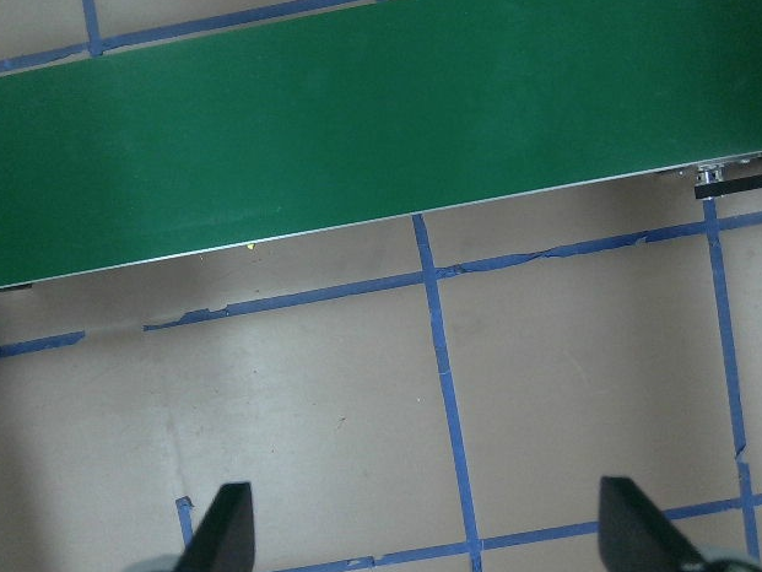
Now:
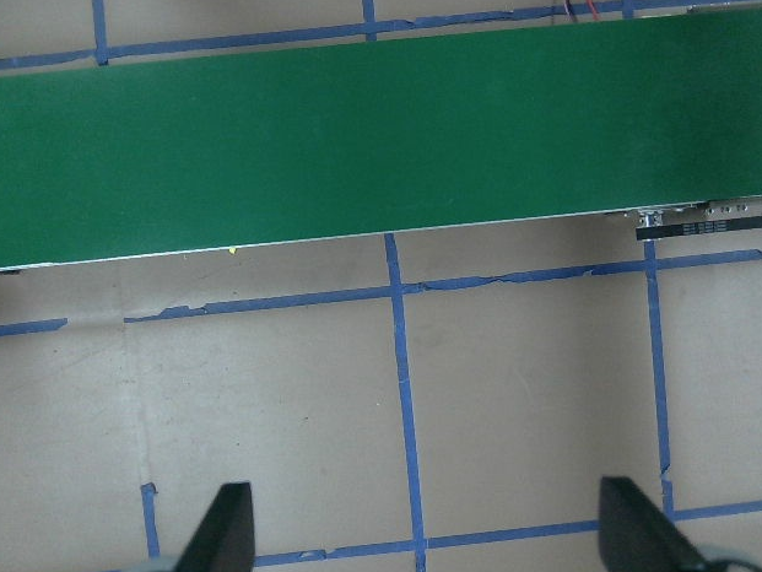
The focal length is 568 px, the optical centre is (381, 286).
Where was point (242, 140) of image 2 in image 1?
[249, 125]
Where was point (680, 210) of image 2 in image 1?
[745, 161]
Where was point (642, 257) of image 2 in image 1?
[702, 218]
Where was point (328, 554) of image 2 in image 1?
[377, 560]
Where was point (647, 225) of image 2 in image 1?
[706, 181]
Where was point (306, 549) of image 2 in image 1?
[353, 557]
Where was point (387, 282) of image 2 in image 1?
[418, 268]
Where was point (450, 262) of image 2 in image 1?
[486, 240]
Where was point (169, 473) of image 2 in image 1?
[204, 485]
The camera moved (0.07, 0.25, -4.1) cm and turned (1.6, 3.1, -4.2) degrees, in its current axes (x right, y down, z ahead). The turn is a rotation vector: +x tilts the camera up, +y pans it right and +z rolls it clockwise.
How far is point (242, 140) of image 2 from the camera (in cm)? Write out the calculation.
In image 1: (249, 125)
Lens distortion: small
Corrected for the turn = (249, 125) rotated by (-1.6, -3.1, 4.2) degrees = (229, 130)
Parallax in x = 229 − 242 = -13 px
Pixels from centre = 229 − 381 = -152 px
Depth = (focal length × move right − pixels from centre × move ahead) / parallax = (568 × 0.07 − (-152) × (-4.1)) / (-13) = (39.76 − 623.2) / (-13) = -583.44 / (-13) = 44.9 cm
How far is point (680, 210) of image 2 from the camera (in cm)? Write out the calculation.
In image 1: (745, 161)
Lens distortion: small
Corrected for the turn = (745, 161) rotated by (-1.6, -3.1, 4.2) degrees = (709, 206)
Parallax in x = 709 − 680 = 29 px
Pixels from centre = 709 − 381 = 328 px
Depth = (focal length × move right − pixels from centre × move ahead) / parallax = (568 × 0.07 − 328 × (-4.1)) / 29 = (39.76 − (-1344.8)) / 29 = 1384.56 / 29 = 47.7 cm
